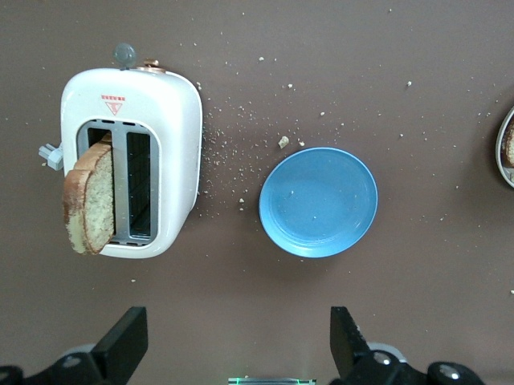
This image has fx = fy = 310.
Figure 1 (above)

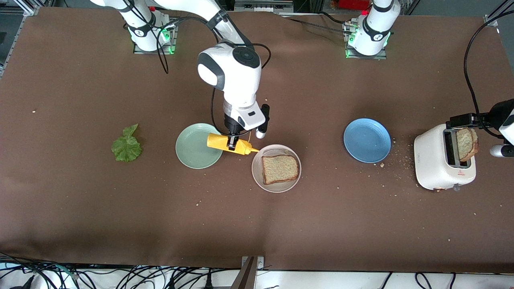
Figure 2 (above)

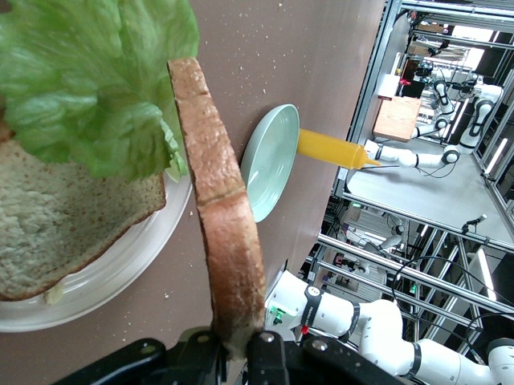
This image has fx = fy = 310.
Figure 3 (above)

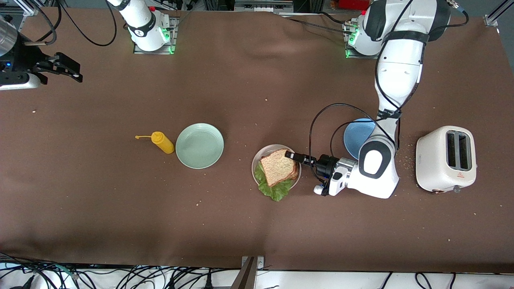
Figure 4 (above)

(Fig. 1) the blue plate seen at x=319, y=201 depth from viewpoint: 53.7 cm
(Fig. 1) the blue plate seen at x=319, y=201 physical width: 19.8 cm
